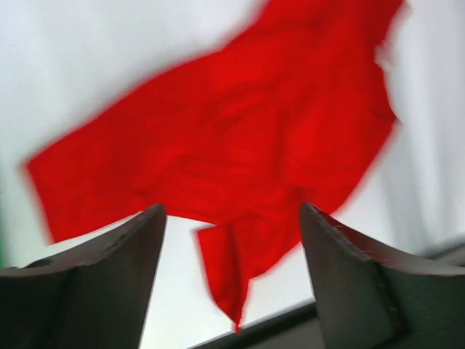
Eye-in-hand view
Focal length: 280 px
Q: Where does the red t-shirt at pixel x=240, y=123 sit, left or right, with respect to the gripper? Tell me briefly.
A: Right, as far as I can tell.
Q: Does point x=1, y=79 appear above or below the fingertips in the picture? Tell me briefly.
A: In the picture, point x=1, y=79 is above the fingertips.
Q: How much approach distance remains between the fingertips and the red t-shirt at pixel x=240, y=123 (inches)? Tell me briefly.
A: Roughly 8.2 inches.
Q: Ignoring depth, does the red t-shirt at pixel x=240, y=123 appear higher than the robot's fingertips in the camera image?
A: Yes.
